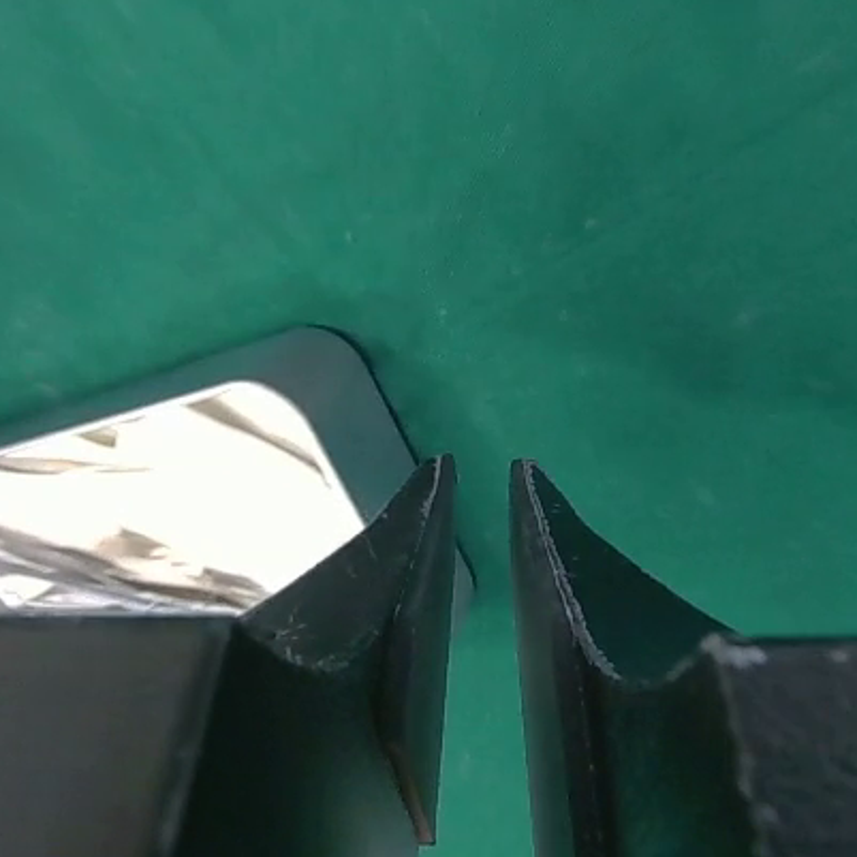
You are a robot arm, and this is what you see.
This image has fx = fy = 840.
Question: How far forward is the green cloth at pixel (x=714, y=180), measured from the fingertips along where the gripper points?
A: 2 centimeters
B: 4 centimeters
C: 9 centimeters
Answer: B

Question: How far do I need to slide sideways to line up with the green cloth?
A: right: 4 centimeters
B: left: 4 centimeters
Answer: A

